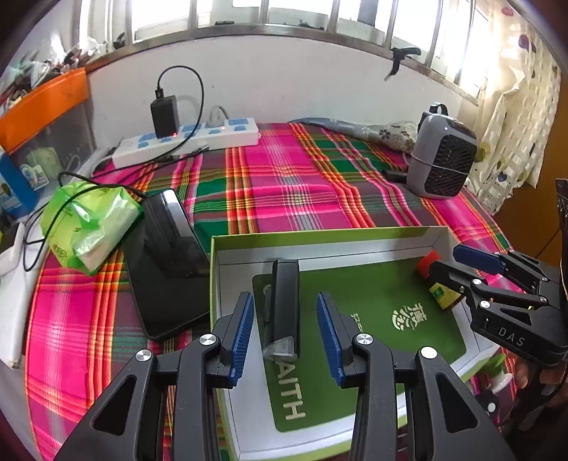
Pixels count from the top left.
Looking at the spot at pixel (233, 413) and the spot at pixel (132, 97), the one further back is the spot at pixel (132, 97).
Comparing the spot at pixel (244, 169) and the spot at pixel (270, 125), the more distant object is the spot at pixel (270, 125).
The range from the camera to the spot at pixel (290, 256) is 17.3 centimeters.
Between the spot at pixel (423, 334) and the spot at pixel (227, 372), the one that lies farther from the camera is the spot at pixel (423, 334).
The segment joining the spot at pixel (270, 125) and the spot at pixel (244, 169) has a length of 18.1 centimeters.
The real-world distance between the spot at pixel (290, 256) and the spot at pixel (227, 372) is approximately 11.5 centimeters.
